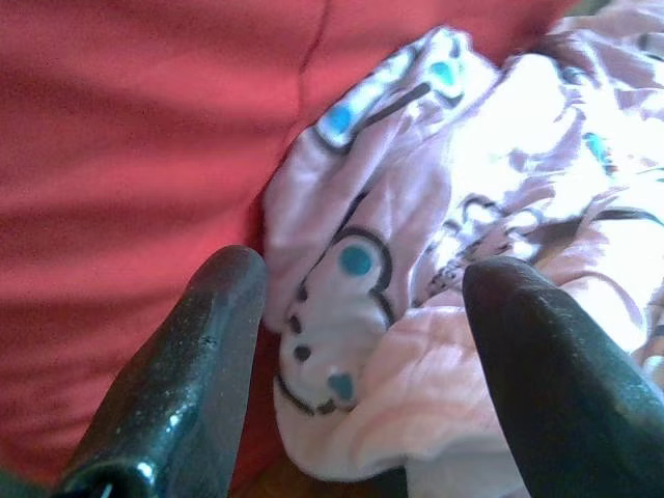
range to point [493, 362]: 0.09 m
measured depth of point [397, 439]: 0.24 m
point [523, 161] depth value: 0.37 m
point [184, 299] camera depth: 0.08 m
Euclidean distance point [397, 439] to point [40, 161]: 0.22 m
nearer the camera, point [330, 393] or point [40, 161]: point [40, 161]
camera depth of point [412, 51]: 0.37 m
